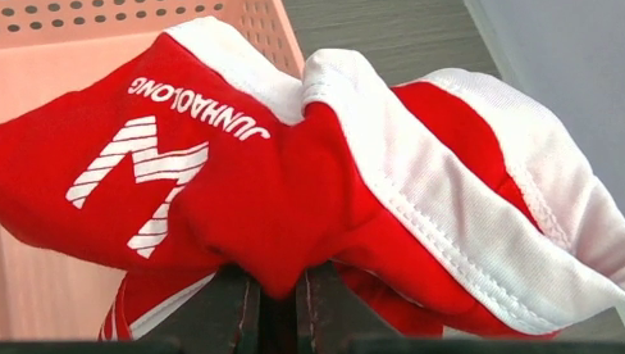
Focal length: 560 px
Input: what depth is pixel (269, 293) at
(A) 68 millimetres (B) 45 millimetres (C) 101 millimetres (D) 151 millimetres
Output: C
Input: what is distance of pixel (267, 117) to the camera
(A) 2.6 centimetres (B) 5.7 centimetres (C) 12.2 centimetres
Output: C
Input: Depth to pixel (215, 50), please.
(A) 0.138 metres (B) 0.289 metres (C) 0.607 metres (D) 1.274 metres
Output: A
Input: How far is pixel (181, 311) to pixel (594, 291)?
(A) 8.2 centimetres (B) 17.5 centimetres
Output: A
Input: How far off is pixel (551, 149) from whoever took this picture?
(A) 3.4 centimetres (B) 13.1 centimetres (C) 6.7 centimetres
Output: B
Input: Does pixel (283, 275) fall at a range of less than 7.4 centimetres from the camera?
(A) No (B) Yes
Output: A
